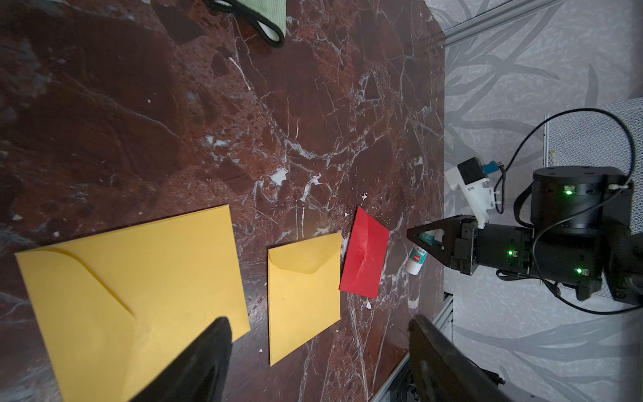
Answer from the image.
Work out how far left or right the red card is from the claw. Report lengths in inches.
3.0 inches to the right

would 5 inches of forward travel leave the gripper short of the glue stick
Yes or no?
yes

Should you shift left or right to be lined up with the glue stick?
right

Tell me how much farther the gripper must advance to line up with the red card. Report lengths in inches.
approx. 8.8 inches

